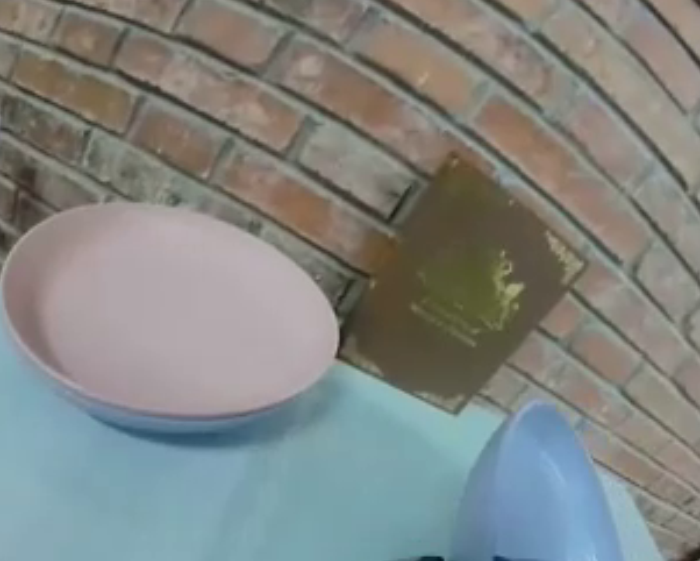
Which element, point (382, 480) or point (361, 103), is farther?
point (361, 103)

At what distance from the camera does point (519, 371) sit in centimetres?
39.2

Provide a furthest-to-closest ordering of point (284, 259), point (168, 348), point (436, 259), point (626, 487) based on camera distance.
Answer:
point (626, 487) → point (284, 259) → point (436, 259) → point (168, 348)

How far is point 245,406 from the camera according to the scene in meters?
0.197

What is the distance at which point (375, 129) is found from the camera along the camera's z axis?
34.7 centimetres

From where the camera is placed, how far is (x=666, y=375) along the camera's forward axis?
1.152 feet

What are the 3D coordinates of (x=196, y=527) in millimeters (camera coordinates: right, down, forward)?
(-91, 122, 161)

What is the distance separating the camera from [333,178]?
1.208 feet

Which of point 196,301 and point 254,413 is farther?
point 196,301

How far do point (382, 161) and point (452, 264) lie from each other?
125 millimetres

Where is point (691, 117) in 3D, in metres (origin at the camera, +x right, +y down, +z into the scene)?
(0.334, -0.208, 0.269)

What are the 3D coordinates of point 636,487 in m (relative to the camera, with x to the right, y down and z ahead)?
(0.508, 0.356, 0.419)

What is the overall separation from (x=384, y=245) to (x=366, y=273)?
0.037 meters

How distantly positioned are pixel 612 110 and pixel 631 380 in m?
0.343

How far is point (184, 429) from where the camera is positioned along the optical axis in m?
0.187

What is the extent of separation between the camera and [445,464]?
28.5cm

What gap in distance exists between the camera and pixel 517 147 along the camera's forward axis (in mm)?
324

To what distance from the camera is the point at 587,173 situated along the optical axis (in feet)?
1.030

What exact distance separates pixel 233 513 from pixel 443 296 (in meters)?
0.236

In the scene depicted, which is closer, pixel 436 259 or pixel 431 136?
pixel 436 259

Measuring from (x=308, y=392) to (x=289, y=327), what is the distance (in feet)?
0.199

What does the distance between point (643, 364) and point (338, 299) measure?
0.407 m

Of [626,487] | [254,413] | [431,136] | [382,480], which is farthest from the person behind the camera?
[626,487]
